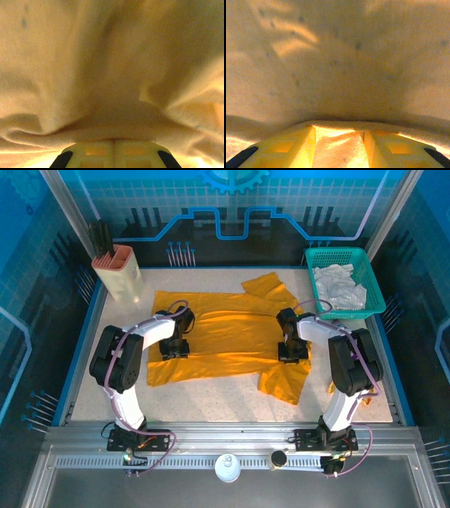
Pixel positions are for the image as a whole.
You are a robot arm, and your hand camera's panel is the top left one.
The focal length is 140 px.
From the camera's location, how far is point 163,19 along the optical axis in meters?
0.061

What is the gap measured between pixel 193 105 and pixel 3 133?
11.3 centimetres

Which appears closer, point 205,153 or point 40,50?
point 40,50

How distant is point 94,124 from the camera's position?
0.083 meters

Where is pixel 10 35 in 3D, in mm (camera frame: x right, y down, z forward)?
(-46, -22, 61)

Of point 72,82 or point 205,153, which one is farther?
point 205,153

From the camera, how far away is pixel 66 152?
0.204ft

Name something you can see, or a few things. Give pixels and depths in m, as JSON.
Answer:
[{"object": "cloth", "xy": [105, 70], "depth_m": 0.070}]

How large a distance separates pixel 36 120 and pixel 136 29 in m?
0.076

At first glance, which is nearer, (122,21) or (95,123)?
(122,21)

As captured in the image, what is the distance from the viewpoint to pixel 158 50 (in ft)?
0.221

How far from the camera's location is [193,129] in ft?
0.273

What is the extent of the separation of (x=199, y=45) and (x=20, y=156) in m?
0.131

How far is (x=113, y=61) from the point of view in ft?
0.224

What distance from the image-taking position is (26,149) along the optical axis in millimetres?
88

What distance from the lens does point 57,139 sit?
8.3 centimetres

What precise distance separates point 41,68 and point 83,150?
0.149 ft

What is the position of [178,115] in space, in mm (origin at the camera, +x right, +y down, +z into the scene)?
(38, 17, 78)
